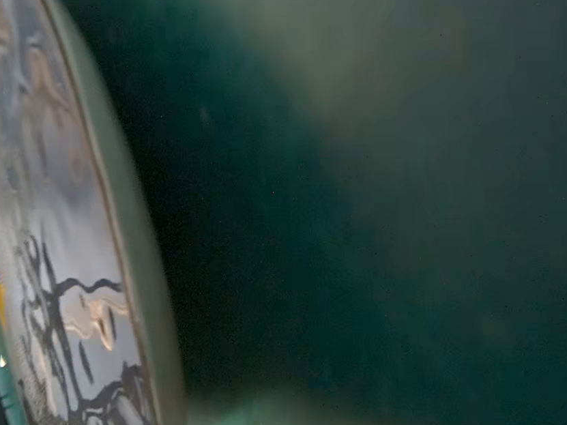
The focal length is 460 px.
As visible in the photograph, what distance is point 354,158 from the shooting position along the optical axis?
0.073m

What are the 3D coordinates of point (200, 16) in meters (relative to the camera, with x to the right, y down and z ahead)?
(-0.016, -0.036, 0.088)

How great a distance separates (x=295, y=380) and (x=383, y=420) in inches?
0.72

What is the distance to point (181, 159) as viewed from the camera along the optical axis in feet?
0.338

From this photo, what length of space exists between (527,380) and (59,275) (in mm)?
110

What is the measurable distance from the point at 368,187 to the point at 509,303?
2.1 centimetres

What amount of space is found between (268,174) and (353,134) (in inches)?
0.75

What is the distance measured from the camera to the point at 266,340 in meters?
0.098

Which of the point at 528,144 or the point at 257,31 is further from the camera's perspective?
the point at 257,31

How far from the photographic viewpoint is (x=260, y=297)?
9.6 cm

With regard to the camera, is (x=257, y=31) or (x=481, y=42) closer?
(x=481, y=42)

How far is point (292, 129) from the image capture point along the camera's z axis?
0.260 ft

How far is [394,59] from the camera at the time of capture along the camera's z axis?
0.213ft

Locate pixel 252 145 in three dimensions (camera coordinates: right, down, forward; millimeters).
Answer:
(-7, -12, 87)

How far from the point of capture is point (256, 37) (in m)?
0.080

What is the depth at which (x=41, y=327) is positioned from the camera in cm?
14.7

